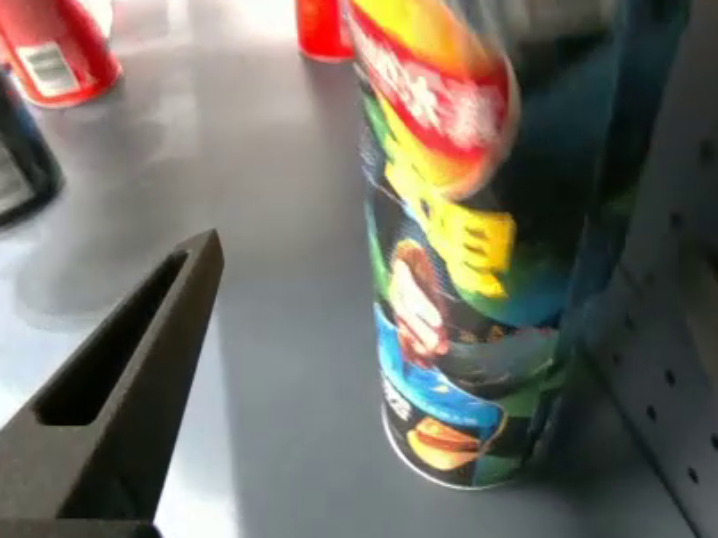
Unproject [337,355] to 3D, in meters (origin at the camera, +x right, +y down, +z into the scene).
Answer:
(-0.009, 0.039, 0.264)

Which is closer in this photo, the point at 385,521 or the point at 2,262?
the point at 385,521

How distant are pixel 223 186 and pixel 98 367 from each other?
27.1 centimetres

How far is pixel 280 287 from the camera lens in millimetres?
293

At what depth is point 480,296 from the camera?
0.129m

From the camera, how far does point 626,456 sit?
0.702ft

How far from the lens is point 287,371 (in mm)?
262

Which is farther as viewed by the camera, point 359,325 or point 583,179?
point 359,325

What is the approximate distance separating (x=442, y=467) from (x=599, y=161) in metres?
0.137

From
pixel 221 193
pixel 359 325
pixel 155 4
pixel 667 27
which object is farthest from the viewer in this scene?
pixel 155 4

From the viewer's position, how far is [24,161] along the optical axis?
248 mm

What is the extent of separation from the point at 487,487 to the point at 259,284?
0.148 m

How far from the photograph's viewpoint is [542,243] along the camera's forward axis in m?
0.116

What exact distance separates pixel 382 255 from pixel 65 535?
0.331ft

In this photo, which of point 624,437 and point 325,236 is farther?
point 325,236

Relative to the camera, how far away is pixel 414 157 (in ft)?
0.373

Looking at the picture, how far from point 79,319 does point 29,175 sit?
7.6 centimetres

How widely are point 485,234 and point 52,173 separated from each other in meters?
0.219

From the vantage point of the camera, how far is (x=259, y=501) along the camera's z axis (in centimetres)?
22.7

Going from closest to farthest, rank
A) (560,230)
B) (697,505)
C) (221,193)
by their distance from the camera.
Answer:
(560,230) < (697,505) < (221,193)

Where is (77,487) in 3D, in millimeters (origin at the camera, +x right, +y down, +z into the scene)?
(-33, 26, 71)

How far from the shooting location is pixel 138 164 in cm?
37.2

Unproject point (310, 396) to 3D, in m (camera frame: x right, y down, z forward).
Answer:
(-0.020, 0.055, 0.252)
